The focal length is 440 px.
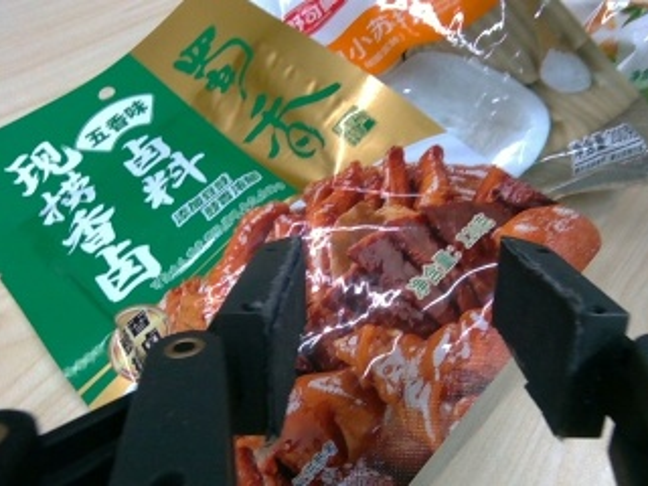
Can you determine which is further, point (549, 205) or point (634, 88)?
point (634, 88)

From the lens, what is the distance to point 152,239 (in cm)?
17.2

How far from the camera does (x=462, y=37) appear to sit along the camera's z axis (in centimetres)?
20.4

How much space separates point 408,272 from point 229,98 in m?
0.120

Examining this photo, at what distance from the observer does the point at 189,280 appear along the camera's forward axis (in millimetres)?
161

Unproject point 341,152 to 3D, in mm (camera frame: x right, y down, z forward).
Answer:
(7, -36, 176)

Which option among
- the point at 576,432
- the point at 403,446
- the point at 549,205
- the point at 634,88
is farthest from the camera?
the point at 634,88

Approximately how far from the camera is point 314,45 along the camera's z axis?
0.193 metres

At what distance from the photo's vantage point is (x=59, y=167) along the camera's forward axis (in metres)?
0.203

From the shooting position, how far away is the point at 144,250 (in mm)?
170

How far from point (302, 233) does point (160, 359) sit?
0.096m

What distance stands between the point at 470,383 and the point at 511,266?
58 millimetres

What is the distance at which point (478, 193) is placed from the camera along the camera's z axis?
0.533 ft

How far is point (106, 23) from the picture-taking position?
294 millimetres

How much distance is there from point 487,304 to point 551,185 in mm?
62

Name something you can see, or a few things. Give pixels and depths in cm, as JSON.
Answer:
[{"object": "red snack pouch", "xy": [410, 294], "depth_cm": 14.1}]

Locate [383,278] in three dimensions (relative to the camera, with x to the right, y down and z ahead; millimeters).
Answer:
(20, 12, 145)

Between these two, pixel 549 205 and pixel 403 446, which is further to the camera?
pixel 549 205
